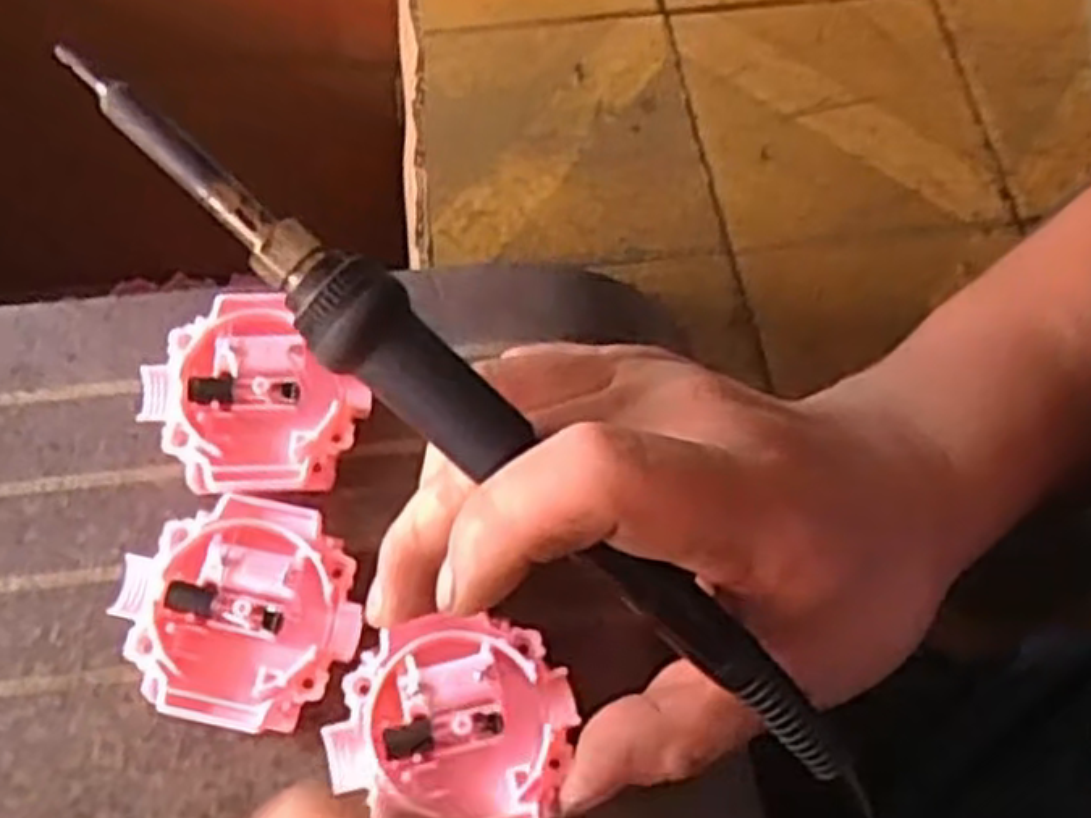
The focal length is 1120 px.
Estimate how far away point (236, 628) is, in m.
0.256
